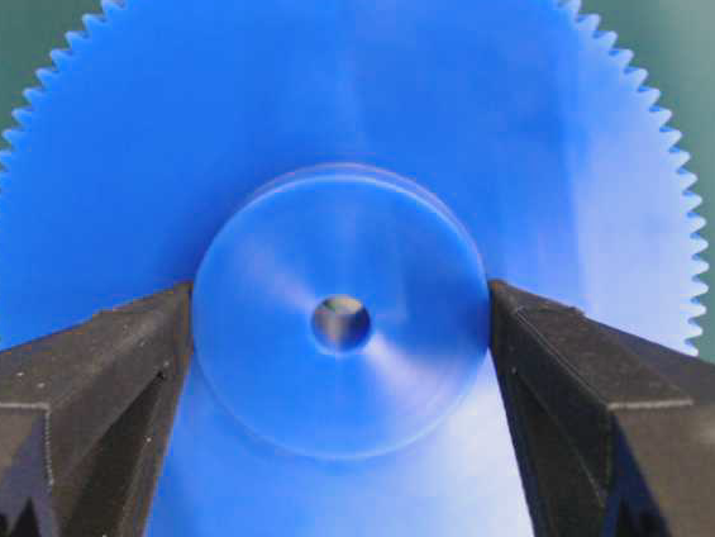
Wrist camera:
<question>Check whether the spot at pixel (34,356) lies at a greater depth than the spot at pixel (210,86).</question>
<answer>Nope.</answer>
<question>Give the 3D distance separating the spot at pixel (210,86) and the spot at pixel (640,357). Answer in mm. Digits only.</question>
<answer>99</answer>
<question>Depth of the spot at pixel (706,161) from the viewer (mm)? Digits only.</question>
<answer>244</answer>
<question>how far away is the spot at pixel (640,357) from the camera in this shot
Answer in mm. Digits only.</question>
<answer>112</answer>
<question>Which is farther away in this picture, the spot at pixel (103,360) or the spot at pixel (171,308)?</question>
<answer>spot at pixel (171,308)</answer>
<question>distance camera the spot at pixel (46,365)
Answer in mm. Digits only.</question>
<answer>113</answer>
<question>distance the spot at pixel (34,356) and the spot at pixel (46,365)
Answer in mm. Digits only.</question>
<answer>5</answer>
